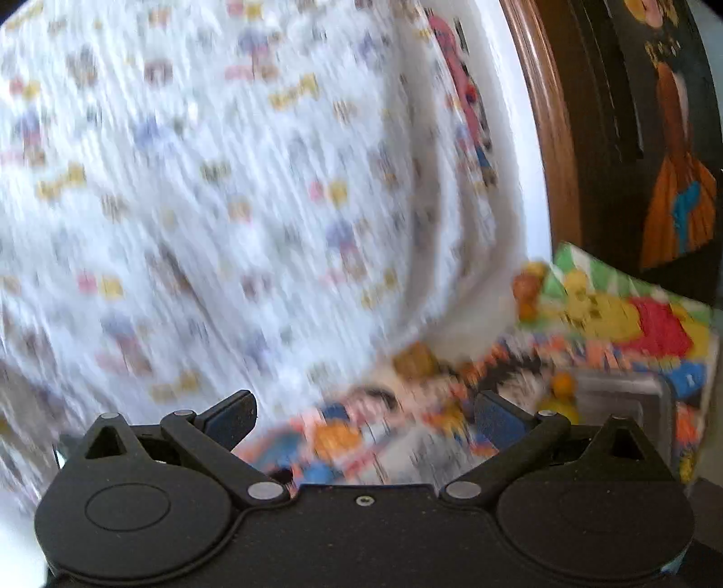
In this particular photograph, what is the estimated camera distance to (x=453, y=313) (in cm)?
63.3

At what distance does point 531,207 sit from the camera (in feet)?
2.15

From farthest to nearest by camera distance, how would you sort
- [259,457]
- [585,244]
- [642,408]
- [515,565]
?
[585,244] → [259,457] → [642,408] → [515,565]

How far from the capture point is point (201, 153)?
32.1 centimetres

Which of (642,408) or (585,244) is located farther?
(585,244)

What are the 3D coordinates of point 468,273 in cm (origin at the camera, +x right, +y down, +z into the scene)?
(18.7, -6.8, 58.7)

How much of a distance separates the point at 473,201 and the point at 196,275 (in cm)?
45.6

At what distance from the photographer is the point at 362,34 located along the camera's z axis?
352mm

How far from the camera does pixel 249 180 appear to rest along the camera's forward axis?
35.6cm

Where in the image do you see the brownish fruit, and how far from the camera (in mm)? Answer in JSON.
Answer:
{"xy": [414, 360], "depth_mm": 525}

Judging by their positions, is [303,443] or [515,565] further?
[303,443]

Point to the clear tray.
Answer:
[633,398]

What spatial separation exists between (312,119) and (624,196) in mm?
770

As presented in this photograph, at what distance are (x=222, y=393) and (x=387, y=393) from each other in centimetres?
25.5

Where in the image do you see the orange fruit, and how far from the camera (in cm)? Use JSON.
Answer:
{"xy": [527, 285], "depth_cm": 62.1}

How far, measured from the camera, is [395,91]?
1.315 ft

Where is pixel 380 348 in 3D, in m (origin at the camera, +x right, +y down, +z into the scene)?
(0.025, 0.057, 0.523)

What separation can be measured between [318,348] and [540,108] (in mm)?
603

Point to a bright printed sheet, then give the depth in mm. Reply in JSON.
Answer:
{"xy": [633, 317], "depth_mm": 487}

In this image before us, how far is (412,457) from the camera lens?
1.326 feet

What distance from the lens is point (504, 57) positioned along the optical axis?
49.5 centimetres
